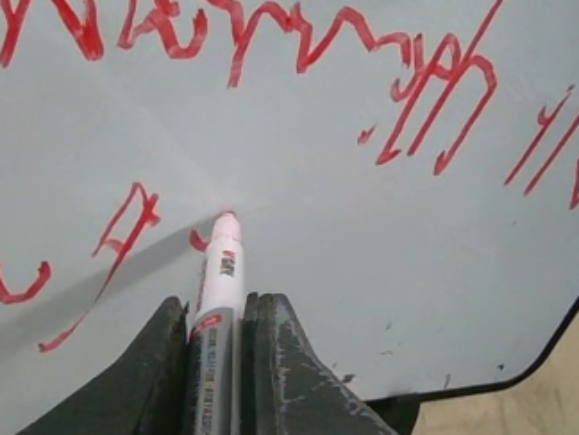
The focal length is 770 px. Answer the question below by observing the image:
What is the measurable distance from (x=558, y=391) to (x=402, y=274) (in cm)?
19.0

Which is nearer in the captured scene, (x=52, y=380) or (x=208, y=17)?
(x=208, y=17)

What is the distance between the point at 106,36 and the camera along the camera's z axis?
0.556 feet

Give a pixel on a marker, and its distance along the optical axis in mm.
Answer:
(218,274), 154 mm

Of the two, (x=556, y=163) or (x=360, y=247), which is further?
(x=556, y=163)

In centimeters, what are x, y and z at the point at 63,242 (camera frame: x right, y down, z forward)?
(-5.9, 0.6, 19.9)

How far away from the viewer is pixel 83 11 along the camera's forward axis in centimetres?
16.4

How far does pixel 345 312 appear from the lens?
0.272m

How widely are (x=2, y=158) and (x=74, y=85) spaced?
0.024 m

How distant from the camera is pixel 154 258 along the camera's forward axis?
0.217m

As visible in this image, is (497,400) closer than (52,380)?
No

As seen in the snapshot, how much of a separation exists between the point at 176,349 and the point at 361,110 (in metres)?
0.125

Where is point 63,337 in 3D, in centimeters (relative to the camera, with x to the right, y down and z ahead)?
(-6.5, 3.4, 21.9)

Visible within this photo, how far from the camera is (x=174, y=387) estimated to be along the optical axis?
0.323ft

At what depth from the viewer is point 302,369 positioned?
0.338 ft

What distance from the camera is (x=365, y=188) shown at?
0.239m

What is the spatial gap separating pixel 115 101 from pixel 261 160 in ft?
0.159

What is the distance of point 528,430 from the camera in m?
0.391
